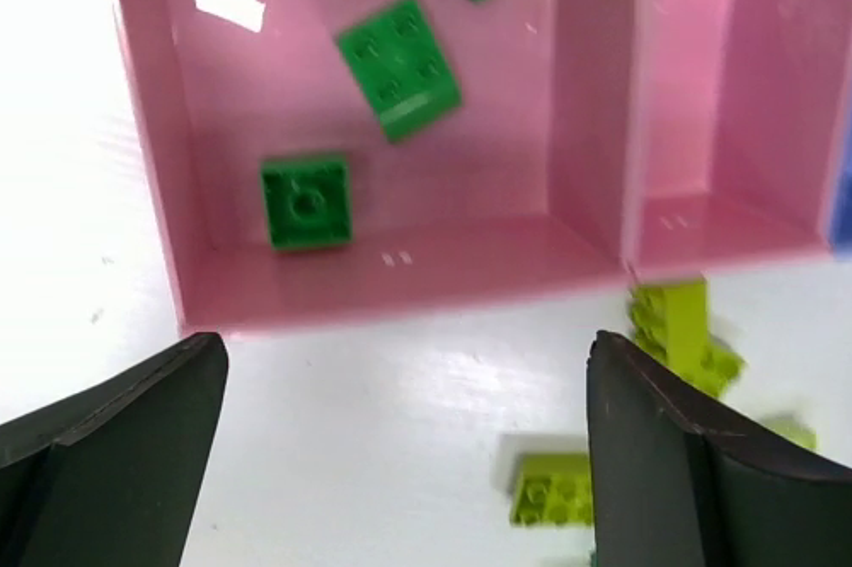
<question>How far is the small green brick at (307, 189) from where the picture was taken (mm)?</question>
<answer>approximately 247 mm</answer>
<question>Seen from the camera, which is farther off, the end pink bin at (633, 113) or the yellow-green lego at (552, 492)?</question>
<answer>the yellow-green lego</answer>
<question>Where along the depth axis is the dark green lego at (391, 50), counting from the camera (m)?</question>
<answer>approximately 0.237 m</answer>
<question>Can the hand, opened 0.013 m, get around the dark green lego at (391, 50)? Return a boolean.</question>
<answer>false</answer>
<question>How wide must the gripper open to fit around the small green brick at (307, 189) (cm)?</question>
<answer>approximately 3.1 cm</answer>
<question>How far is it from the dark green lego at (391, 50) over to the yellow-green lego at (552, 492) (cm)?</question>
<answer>approximately 22.0 cm</answer>
